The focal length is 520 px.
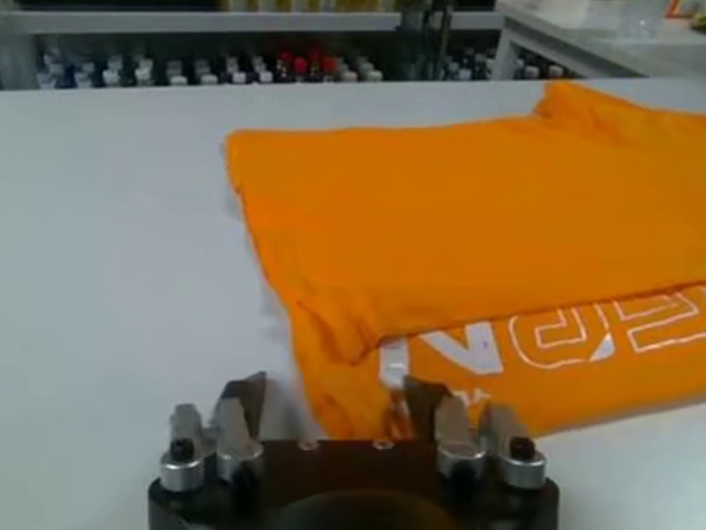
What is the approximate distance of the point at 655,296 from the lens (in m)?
0.316

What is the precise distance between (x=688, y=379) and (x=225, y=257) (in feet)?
0.844

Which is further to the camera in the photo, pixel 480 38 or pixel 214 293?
pixel 480 38

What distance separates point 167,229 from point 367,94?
31.8 centimetres

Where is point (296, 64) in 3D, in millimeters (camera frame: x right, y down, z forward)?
(-141, -493, 1261)

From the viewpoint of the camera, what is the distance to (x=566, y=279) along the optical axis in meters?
0.323

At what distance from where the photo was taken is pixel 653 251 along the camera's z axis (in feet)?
1.194

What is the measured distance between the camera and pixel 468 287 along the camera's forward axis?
0.308 meters

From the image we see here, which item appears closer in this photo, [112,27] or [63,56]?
[112,27]

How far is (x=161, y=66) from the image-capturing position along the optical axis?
1268mm

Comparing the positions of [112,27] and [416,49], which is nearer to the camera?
[112,27]

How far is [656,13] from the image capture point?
943 millimetres

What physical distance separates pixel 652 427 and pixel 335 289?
0.165 meters

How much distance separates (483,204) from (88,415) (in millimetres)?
300

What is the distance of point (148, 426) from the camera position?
21.5 centimetres

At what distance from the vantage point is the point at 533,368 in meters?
0.257

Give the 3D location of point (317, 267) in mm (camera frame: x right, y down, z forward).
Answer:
(-22, 1, 308)
